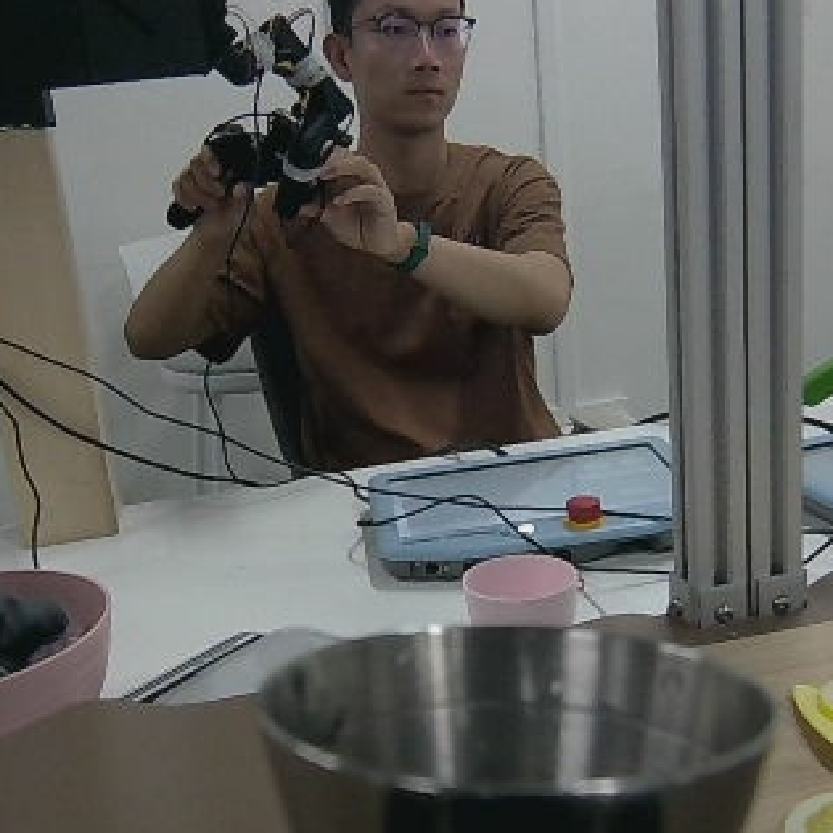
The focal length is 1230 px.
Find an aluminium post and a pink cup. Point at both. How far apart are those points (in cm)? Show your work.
Aluminium post: pixel (736, 223), depth ~ 58.9 cm
Pink cup: pixel (522, 588), depth ~ 82.6 cm
Offset across the image ~ 21.3 cm
Depth offset = 82.6 - 58.9 = 23.7 cm
Straight-line distance = sqrt(offset across the image**2 + depth offset**2) = sqrt(21.3**2 + 23.7**2) = 31.9 cm
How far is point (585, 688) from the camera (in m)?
0.252
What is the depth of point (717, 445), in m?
0.623
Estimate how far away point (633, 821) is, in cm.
18.7
